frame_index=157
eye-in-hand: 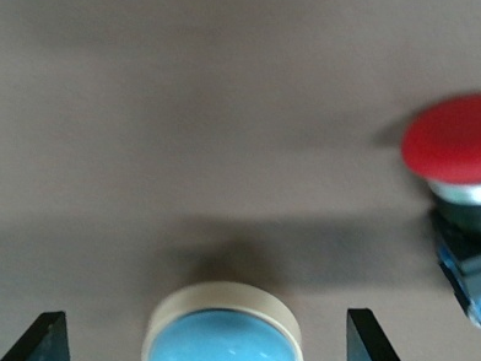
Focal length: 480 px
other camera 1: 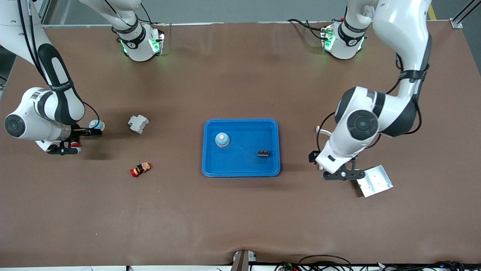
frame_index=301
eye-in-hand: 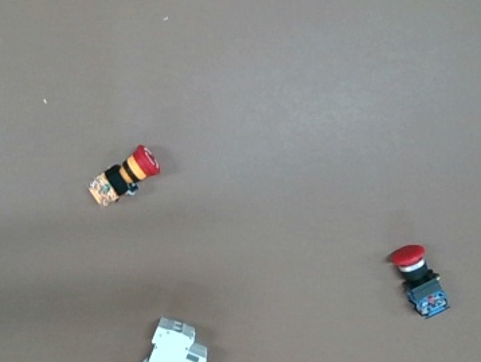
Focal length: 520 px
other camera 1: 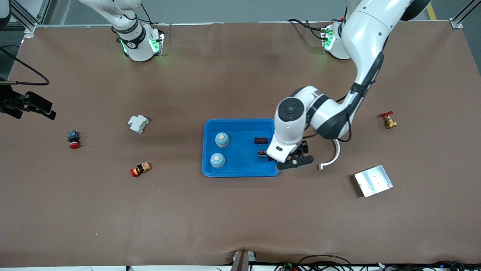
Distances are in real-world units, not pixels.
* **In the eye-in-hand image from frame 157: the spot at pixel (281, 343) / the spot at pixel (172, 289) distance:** 4.7 centimeters
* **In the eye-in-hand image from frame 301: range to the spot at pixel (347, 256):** 61.2 centimeters
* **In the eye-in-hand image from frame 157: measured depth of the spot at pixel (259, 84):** 15.0 centimeters
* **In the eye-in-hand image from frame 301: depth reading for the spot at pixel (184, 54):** 59.2 centimeters
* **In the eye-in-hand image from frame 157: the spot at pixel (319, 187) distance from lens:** 16.7 centimeters
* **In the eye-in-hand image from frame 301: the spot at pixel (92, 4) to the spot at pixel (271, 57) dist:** 21.1 centimeters
